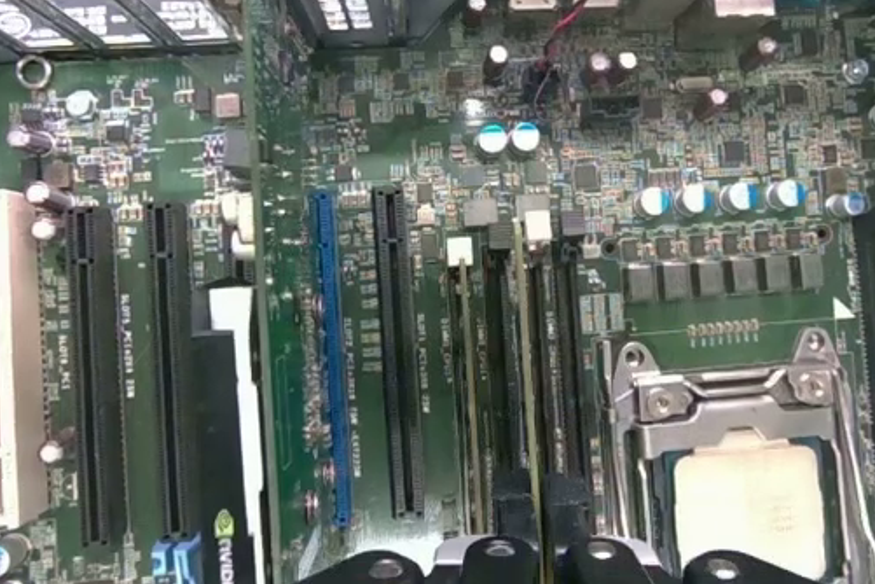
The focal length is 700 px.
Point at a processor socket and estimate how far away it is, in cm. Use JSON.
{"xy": [746, 481], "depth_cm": 19.6}
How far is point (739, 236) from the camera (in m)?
0.21
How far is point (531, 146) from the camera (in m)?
0.20
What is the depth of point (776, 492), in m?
0.20
